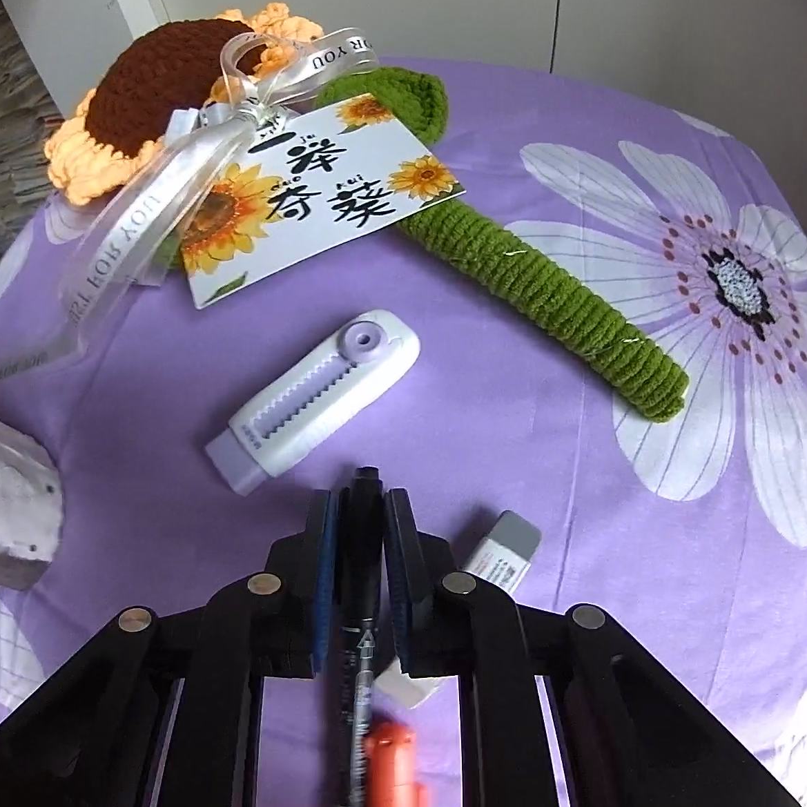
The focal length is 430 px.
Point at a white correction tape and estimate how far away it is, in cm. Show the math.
Position in the image: (313, 404)
Edge pixels: (221, 474), (405, 324)
Apparent size = sqrt((405 - 221)^2 + (474 - 324)^2) = 237 px
True size ≈ 7.6 cm
Distance = focal length * true size / apparent size = 430 * 7.6 / 237 = 13.8 cm
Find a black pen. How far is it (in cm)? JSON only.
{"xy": [362, 597], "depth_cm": 10.5}
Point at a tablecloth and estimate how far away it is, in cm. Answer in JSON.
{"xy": [567, 473], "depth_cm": 12.4}
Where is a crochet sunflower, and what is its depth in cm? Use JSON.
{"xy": [168, 93], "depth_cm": 17.5}
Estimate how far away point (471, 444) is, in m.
0.133
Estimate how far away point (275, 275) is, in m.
0.172
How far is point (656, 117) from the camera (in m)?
0.212
